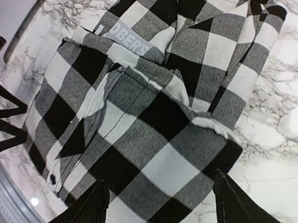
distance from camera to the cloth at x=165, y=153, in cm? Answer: about 15cm
